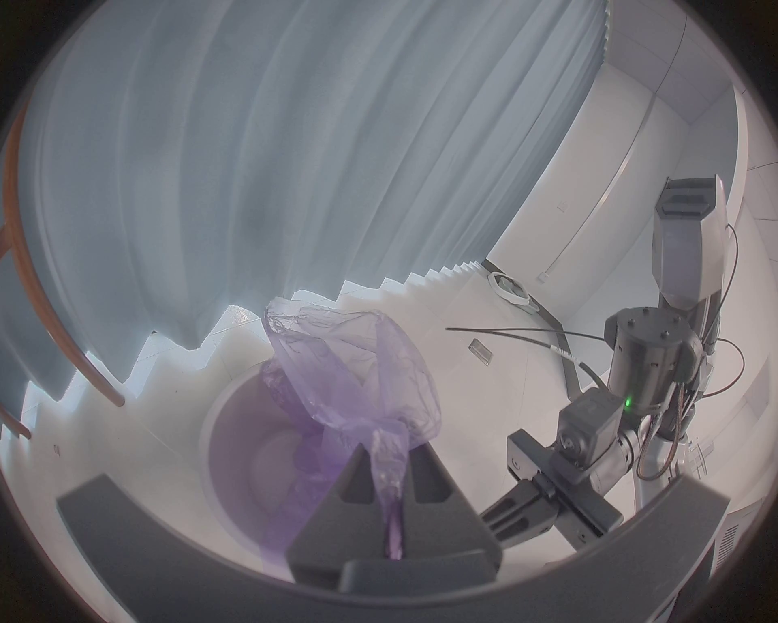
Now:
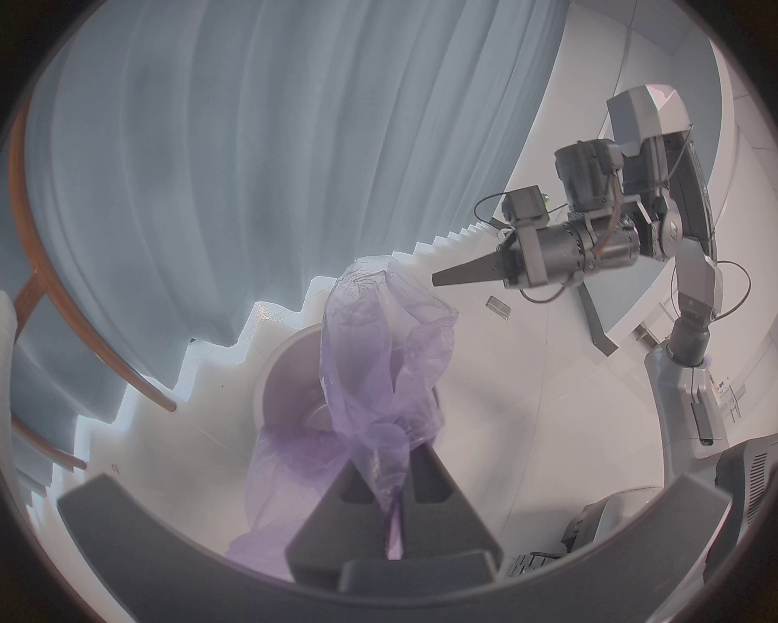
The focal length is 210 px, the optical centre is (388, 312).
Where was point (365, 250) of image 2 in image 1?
[357, 271]
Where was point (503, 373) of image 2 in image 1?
[478, 422]
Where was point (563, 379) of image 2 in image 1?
[536, 432]
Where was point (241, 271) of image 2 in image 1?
[220, 268]
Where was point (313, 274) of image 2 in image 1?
[298, 286]
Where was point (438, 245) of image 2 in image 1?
[430, 279]
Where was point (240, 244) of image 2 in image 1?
[224, 239]
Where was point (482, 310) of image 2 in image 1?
[465, 352]
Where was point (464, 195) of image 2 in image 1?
[465, 233]
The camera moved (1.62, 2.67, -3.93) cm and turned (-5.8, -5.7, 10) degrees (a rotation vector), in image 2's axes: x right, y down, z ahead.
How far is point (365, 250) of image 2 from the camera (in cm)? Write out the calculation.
Same point in image 1: (357, 271)
Lens distortion: small
Without the rotation = (357, 271) rotated by (5.8, 5.7, -10) degrees = (369, 253)
Disparity in x = 369 - 365 = 4 px, too small to triangulate
Estimated depth: about 72.4 cm
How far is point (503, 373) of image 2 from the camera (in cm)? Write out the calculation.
Same point in image 1: (478, 422)
Lens distortion: too large to triangulate
Estimated depth: about 63.2 cm
